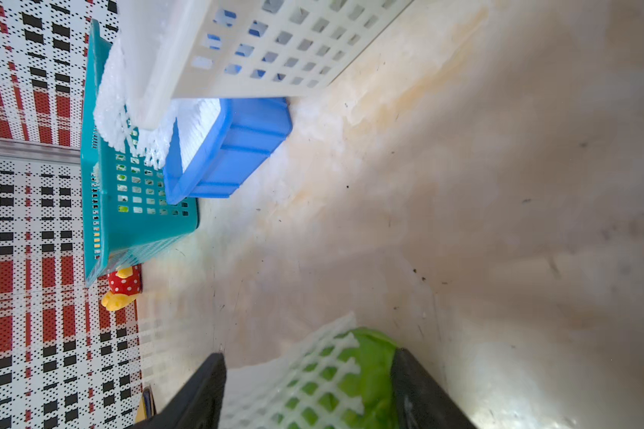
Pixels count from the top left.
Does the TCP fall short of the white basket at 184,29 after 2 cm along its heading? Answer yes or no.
Yes

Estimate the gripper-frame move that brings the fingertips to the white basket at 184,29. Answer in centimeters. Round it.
The hand-frame displacement from the fingertips to the white basket at 184,29 is 4 cm left, 10 cm up and 3 cm forward.

